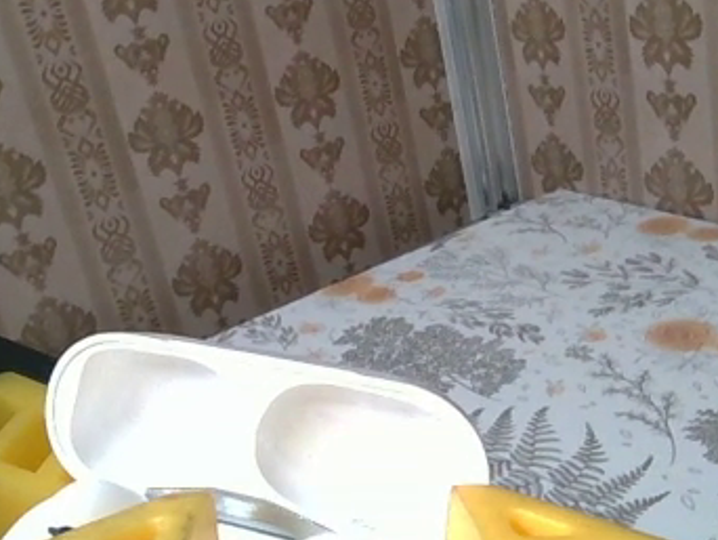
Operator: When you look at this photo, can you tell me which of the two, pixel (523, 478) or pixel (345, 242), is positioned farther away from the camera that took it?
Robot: pixel (345, 242)
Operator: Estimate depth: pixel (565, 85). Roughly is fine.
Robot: 76cm
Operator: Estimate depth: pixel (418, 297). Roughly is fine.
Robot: 66cm
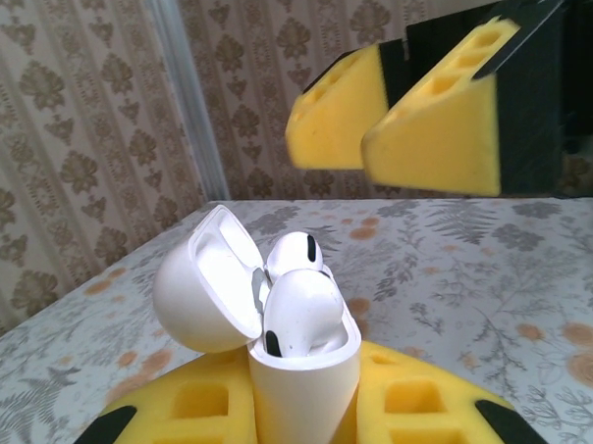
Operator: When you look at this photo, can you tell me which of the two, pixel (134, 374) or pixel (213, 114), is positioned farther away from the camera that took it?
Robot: pixel (213, 114)
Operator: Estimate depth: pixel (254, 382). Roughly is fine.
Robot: 7cm
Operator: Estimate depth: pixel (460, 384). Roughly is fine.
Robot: 7cm
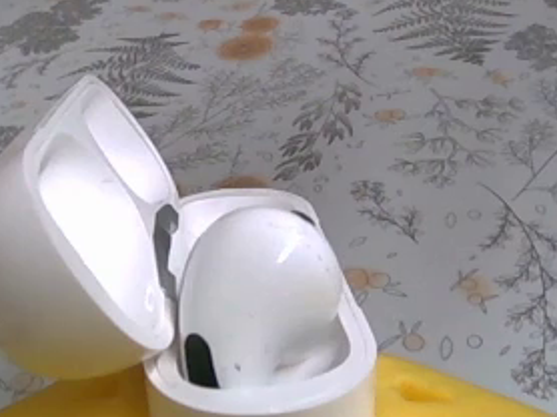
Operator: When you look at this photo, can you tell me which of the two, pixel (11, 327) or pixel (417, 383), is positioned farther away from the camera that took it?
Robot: pixel (417, 383)
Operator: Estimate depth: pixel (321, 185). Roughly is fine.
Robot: 40cm
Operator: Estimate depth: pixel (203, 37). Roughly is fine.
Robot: 57cm
